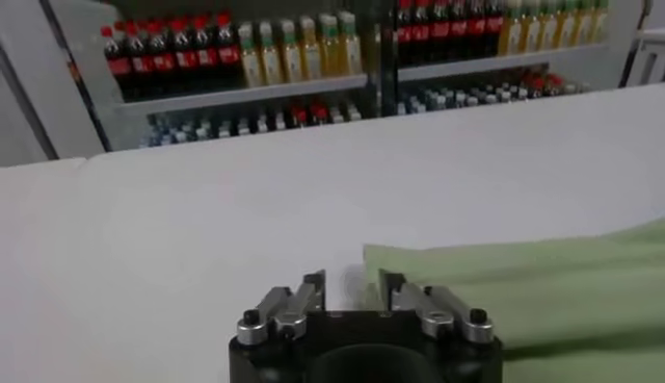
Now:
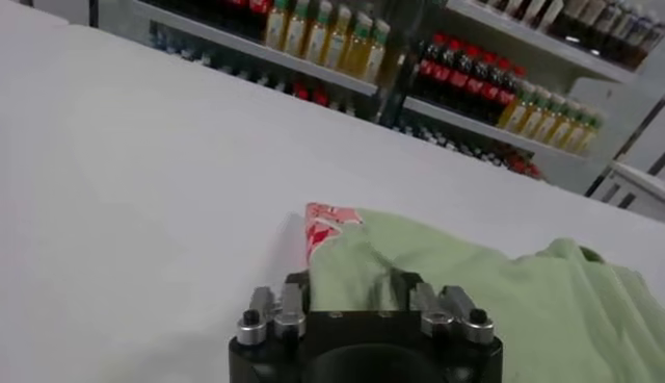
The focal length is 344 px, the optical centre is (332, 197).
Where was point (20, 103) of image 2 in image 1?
[85, 252]
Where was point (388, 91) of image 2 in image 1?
[377, 74]
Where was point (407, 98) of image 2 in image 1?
[399, 71]
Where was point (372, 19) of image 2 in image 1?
[335, 15]
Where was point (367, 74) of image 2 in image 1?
[352, 68]
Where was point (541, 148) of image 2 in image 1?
[553, 54]
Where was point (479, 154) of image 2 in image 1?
[492, 90]
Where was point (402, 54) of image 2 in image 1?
[377, 33]
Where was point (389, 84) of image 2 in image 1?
[376, 67]
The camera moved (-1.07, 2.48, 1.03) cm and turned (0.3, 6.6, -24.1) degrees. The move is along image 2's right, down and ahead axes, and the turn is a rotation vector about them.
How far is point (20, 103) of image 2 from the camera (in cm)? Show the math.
Match in image 1: (85, 252)
Lens distortion: small
With the camera's turn undone = (85, 252) rotated by (-0.3, -6.6, 24.1) degrees = (19, 134)
Shift in y = 134 - 103 = 31 px
Pixels from centre = 134 - 197 = -63 px
Depth = (focal length × move down - pixels from centre × move ahead) / shift = (344 × 2.48 - (-63) × 1.03) / 31 = (853.12 - (-64.89)) / 31 = 918.01 / 31 = 29.6 cm
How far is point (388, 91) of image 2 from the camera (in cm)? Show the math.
Match in image 1: (377, 74)
Lens distortion: small
With the camera's turn undone = (377, 74) rotated by (-0.3, -6.6, 24.1) degrees = (383, 98)
Shift in y = 98 - 91 = 7 px, too small to triangulate
Depth ≈ 119.6 cm
